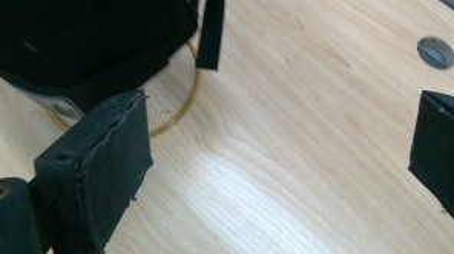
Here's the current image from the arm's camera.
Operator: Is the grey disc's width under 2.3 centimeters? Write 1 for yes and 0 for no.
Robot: 0
